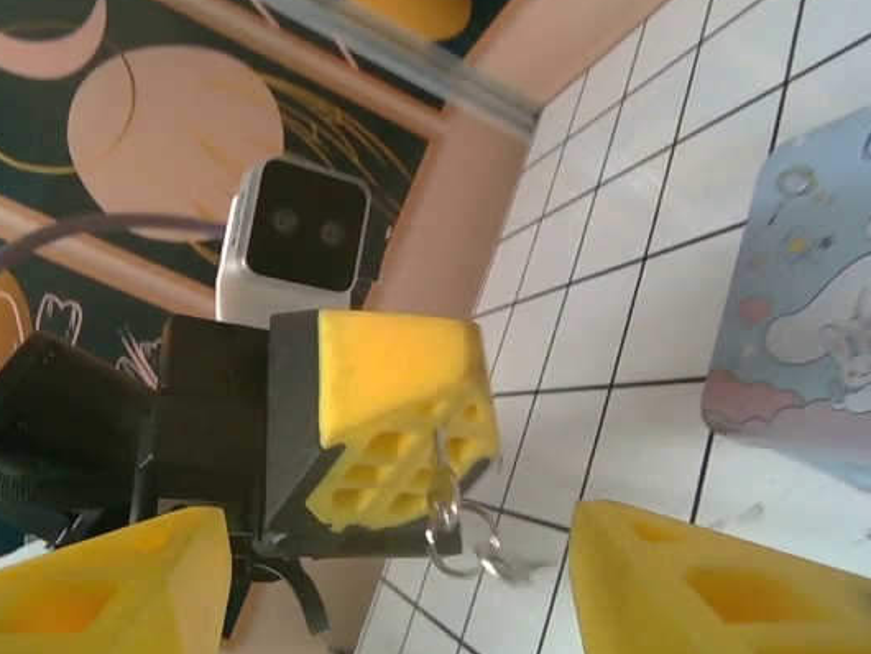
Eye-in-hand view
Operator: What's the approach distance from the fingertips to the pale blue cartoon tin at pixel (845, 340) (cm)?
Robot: 11.0 cm.
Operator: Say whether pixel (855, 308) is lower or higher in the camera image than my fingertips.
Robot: Higher.
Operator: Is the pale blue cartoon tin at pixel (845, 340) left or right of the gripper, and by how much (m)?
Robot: Right: 0.145 m.
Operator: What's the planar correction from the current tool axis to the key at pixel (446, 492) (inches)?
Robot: Right: 0.5 in, down: 1.5 in.
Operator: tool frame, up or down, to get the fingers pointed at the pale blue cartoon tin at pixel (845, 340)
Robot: Down.
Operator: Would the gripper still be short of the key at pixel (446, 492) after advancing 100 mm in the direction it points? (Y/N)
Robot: N.
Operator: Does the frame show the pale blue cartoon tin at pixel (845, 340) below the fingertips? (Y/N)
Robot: N.
